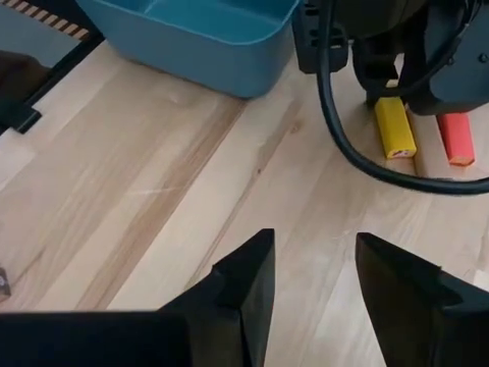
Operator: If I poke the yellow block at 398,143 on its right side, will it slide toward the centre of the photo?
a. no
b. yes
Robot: b
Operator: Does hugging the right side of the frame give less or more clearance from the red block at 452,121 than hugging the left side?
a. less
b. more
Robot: a
